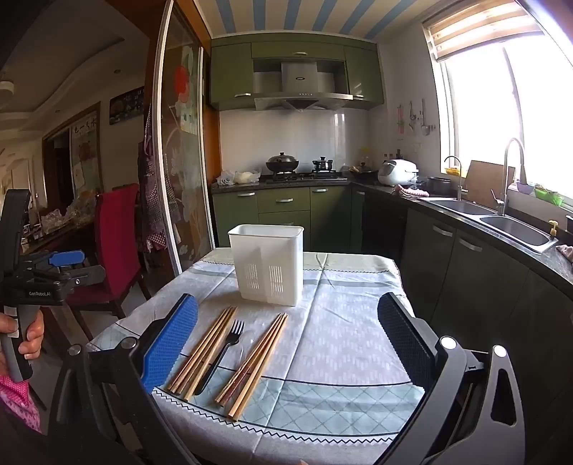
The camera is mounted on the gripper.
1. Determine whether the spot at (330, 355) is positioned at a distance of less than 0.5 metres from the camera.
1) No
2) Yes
2) Yes
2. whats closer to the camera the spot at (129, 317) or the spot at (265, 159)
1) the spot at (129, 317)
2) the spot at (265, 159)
1) the spot at (129, 317)
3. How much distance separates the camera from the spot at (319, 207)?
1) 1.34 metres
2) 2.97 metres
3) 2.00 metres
3) 2.00 metres
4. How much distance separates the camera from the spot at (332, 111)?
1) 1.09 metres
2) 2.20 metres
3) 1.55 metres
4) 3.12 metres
2) 2.20 metres
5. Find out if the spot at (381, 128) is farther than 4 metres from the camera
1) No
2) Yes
1) No
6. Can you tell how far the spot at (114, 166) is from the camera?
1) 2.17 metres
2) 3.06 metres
1) 2.17 metres
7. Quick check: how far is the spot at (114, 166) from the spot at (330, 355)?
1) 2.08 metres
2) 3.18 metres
2) 3.18 metres
